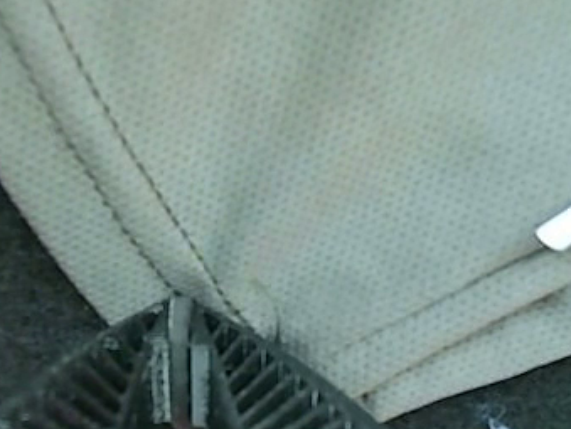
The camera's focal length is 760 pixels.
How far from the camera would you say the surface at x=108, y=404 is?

about 4 inches

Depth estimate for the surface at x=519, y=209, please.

about 6 inches

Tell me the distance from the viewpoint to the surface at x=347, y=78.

about 5 inches

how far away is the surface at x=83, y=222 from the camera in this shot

about 5 inches

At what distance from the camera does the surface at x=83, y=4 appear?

about 5 inches

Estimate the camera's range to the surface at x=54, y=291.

about 6 inches

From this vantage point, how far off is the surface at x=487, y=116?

about 6 inches

